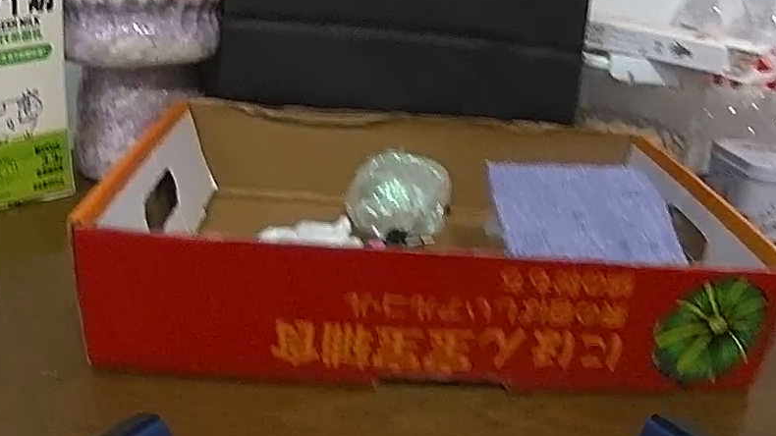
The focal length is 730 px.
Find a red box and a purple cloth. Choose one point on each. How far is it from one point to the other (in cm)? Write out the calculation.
Red box: at (177, 291), depth ~ 29.1 cm
Purple cloth: at (554, 211), depth ~ 39.4 cm
Gap across the image ~ 17.8 cm
Depth gap = 39.4 - 29.1 = 10.3 cm
Total distance = sqrt(gap across the image**2 + depth gap**2) = sqrt(17.8**2 + 10.3**2) = 20.6 cm
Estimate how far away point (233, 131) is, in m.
0.49
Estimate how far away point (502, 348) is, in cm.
31.3
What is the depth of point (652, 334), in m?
0.32
